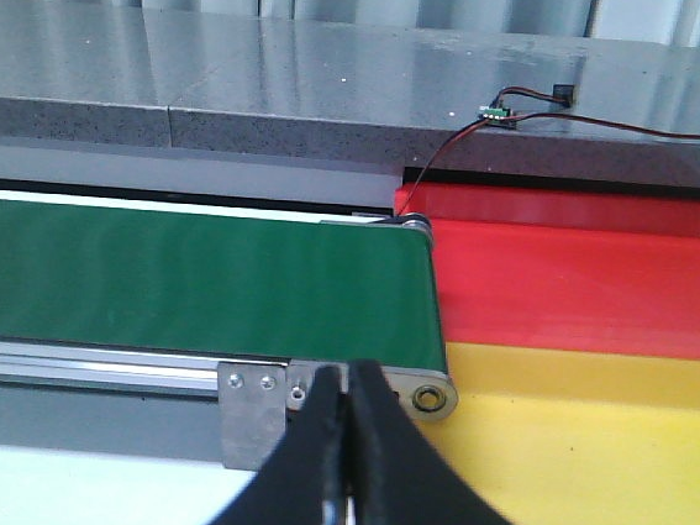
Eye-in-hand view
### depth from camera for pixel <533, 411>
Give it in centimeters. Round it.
Pixel <533, 411> sits about 37 centimeters away.

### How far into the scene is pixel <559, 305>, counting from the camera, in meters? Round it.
Close to 0.47 meters.

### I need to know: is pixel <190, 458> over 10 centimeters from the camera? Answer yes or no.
Yes.

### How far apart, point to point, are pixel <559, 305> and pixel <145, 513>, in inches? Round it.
My estimate is 13 inches.

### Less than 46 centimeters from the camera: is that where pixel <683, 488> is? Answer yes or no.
Yes.

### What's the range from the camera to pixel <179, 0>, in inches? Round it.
That's 43 inches.

